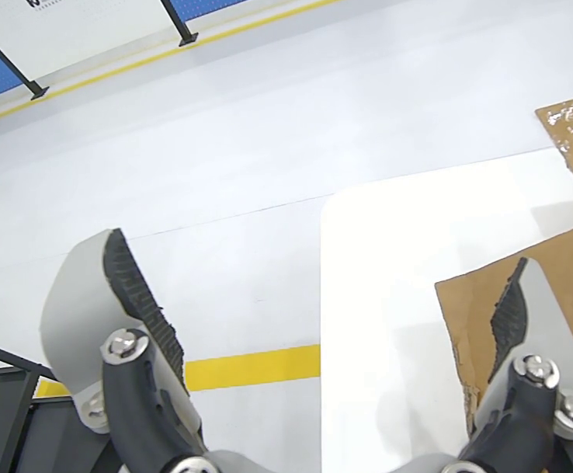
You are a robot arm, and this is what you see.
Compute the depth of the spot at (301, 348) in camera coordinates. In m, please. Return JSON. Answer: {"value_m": 1.149}
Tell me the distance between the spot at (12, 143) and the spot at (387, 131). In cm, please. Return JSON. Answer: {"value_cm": 264.2}
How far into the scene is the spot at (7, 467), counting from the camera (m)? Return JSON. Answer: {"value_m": 0.864}
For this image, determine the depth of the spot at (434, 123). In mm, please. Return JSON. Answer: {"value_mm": 1504}
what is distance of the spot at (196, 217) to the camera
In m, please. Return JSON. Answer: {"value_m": 1.641}
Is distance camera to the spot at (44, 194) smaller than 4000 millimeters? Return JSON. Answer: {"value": true}
